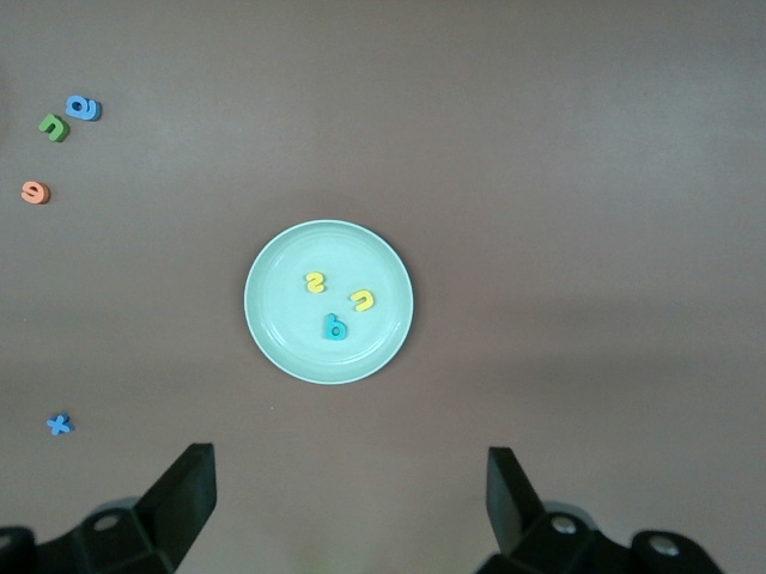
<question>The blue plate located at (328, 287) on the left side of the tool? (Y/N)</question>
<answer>Y</answer>
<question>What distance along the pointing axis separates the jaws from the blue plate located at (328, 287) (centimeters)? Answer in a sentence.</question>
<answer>In the pointing direction, the distance still to close between the jaws and the blue plate located at (328, 287) is 40.0 cm.</answer>
